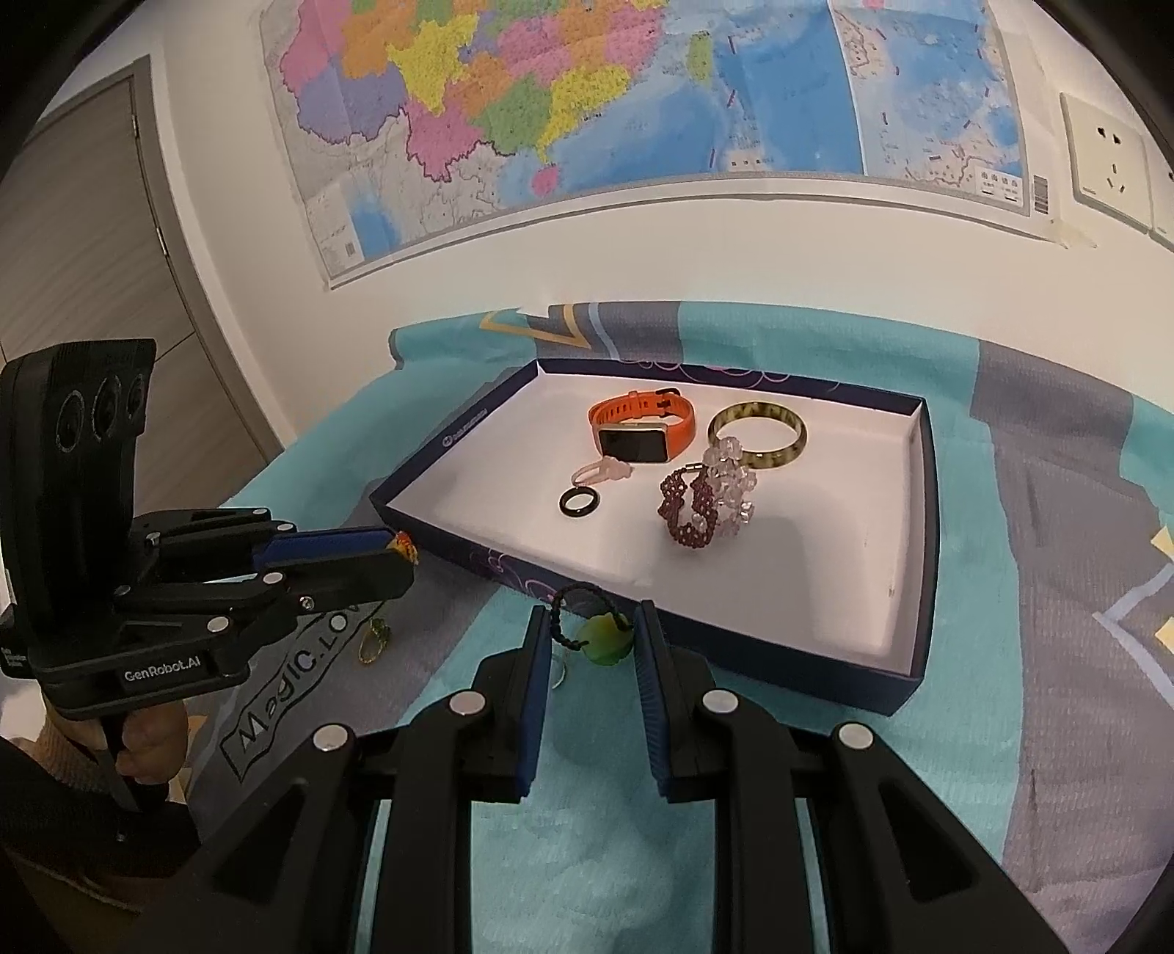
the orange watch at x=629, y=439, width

2.4 inches

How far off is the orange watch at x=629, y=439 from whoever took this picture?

10.3 inches

